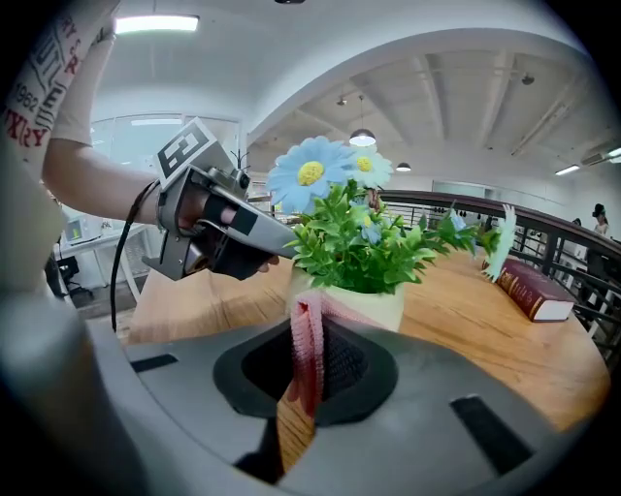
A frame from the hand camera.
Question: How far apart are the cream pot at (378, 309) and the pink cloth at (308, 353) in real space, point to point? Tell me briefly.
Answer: distance from the cream pot at (378, 309) to the pink cloth at (308, 353) is roughly 6.2 cm

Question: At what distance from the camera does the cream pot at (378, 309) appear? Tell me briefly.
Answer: Measured from the camera, the cream pot at (378, 309) is 10.3 cm away.

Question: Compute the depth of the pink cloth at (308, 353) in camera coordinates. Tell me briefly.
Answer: The pink cloth at (308, 353) lies at roughly 7.9 cm from the camera.

